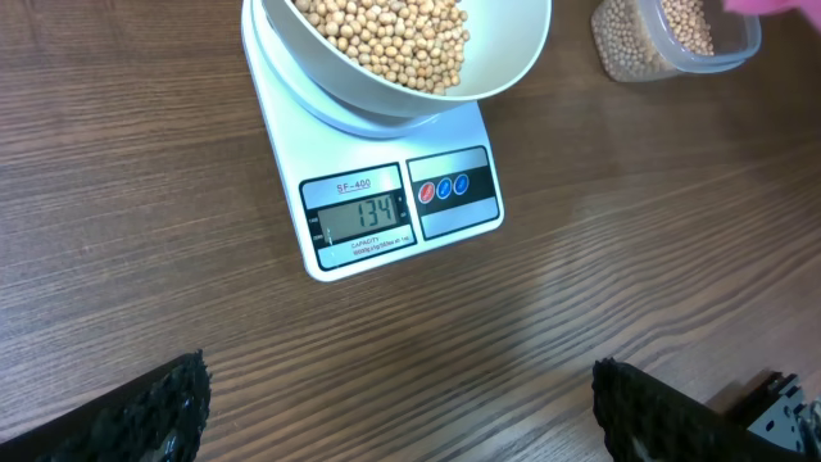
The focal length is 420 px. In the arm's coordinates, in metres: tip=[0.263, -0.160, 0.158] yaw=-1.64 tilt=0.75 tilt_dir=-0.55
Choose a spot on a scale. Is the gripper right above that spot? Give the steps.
Scale: at (391, 181)
Spot straight below the gripper: (295, 336)
Offset right in the image ~ 0.051 m
Offset up in the image ~ 0.098 m
Image right, in the arm's axes = (cos(yaw), sin(yaw)) = (cos(-1.64), sin(-1.64)) = (-0.069, -0.998)
Image up, in the arm's axes = (-sin(yaw), cos(yaw)) = (0.998, -0.069)
Move = offset right * image right + offset up * image up = 0.051 * (-0.069, -0.998) + 0.098 * (0.998, -0.069) = (0.094, -0.058) m
New position = tip + move = (0.263, -0.160) + (0.094, -0.058) = (0.357, -0.218) m
Distance to move = sqrt(0.094**2 + (-0.058)**2) = 0.110 m
Lined up (within 0.02 m)? 0.110 >= 0.02, so no
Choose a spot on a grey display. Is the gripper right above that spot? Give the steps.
Grey display: at (361, 217)
Spot straight below the gripper: (295, 336)
Offset right in the image ~ 0.032 m
Offset up in the image ~ 0.072 m
Image right, in the arm's axes = (cos(yaw), sin(yaw)) = (cos(-1.64), sin(-1.64)) = (-0.069, -0.998)
Image up, in the arm's axes = (-sin(yaw), cos(yaw)) = (0.998, -0.069)
Move = offset right * image right + offset up * image up = 0.032 * (-0.069, -0.998) + 0.072 * (0.998, -0.069) = (0.070, -0.037) m
New position = tip + move = (0.263, -0.160) + (0.070, -0.037) = (0.333, -0.197) m
Distance to move = sqrt(0.070**2 + (-0.037)**2) = 0.079 m
Lined up (within 0.02 m)? 0.079 >= 0.02, so no
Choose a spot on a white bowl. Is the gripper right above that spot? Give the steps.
White bowl: at (508, 23)
Spot straight below the gripper: (295, 336)
Offset right in the image ~ 0.105 m
Offset up in the image ~ 0.192 m
Image right, in the arm's axes = (cos(yaw), sin(yaw)) = (cos(-1.64), sin(-1.64)) = (-0.069, -0.998)
Image up, in the arm's axes = (-sin(yaw), cos(yaw)) = (0.998, -0.069)
Move = offset right * image right + offset up * image up = 0.105 * (-0.069, -0.998) + 0.192 * (0.998, -0.069) = (0.184, -0.118) m
New position = tip + move = (0.263, -0.160) + (0.184, -0.118) = (0.447, -0.278) m
Distance to move = sqrt(0.184**2 + (-0.118)**2) = 0.219 m
Lined up (within 0.02 m)? 0.219 >= 0.02, so no
